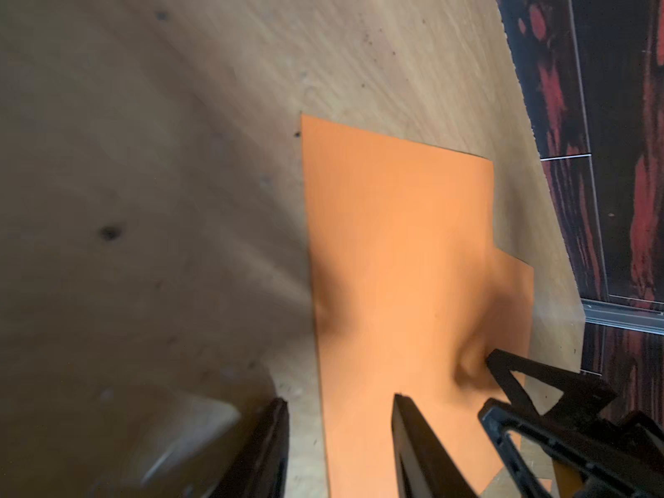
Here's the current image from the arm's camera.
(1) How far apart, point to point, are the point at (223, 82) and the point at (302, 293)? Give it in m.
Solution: Roughly 0.069 m
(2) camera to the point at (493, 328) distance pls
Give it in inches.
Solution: Roughly 9.3 in
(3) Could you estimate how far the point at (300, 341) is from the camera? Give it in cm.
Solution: Roughly 10.4 cm
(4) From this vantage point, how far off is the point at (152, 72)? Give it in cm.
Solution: Roughly 7.2 cm
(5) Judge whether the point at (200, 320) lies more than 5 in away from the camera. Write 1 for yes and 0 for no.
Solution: 0
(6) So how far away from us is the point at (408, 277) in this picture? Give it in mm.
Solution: Roughly 150 mm
